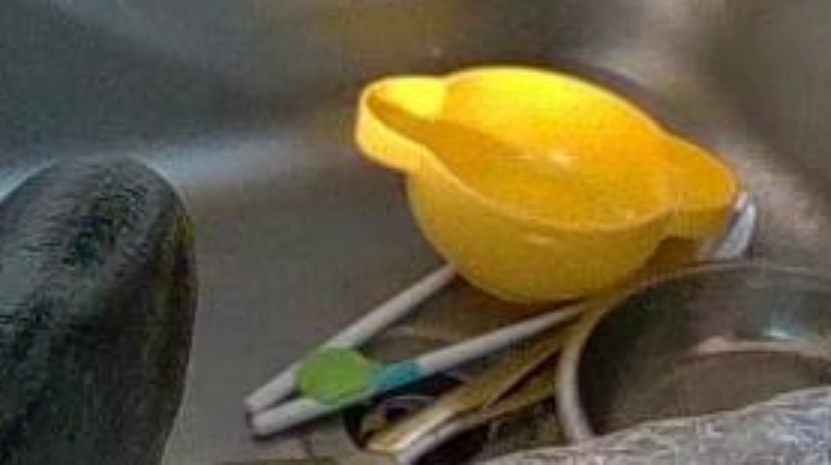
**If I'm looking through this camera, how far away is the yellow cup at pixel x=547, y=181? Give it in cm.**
46.7 cm

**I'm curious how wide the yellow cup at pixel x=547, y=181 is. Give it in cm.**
12.2 cm

